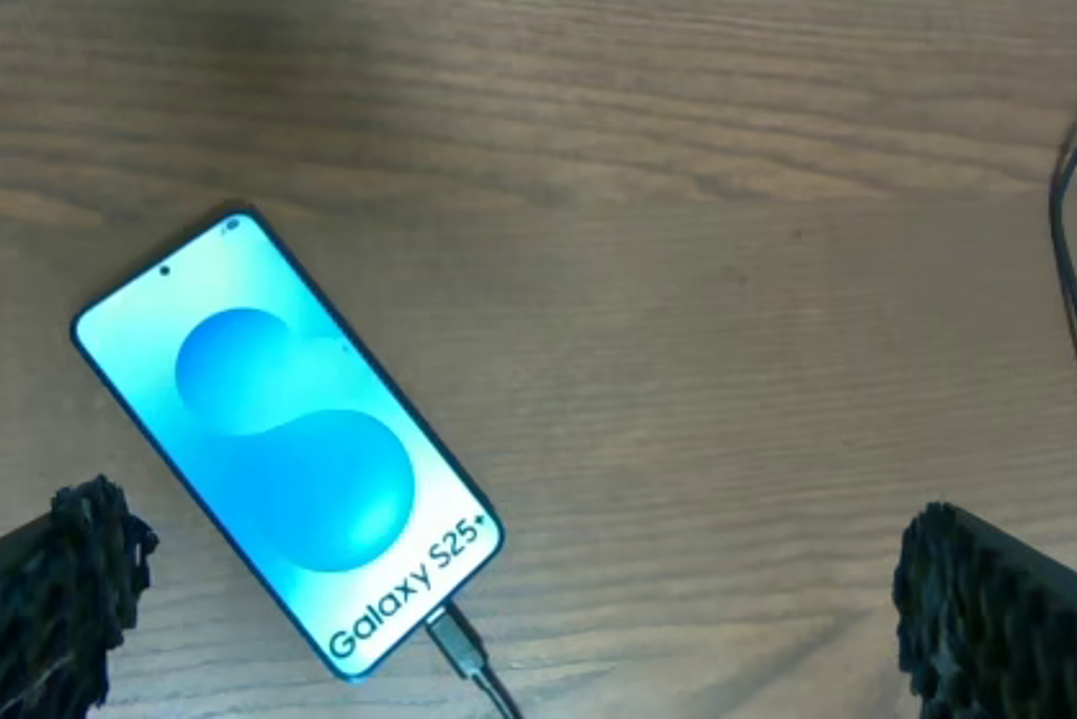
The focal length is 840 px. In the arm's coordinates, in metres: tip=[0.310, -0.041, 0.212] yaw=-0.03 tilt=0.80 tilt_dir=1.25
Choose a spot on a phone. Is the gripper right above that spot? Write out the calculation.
Phone: pixel (338, 496)
Spot straight below the gripper: (341, 526)
Offset right in the picture ~ -0.001 m
Offset up in the picture ~ 0.010 m
Picture right, in the arm's axes = (cos(yaw), sin(yaw)) = (cos(-0.03), sin(-0.03)) = (1.000, -0.030)
Picture up, in the arm's axes = (-sin(yaw), cos(yaw)) = (0.030, 1.000)
Move = offset right * picture right + offset up * picture up = -0.001 * (1.000, -0.030) + 0.010 * (0.030, 1.000) = (-0.001, 0.010) m
Goal = tip + move = (0.310, -0.041) + (-0.001, 0.010) = (0.309, -0.031) m
Distance to move = sqrt((-0.001)**2 + 0.010**2) = 0.010 m
Lined up (within 0.02 m)? 0.010 < 0.02, so yes
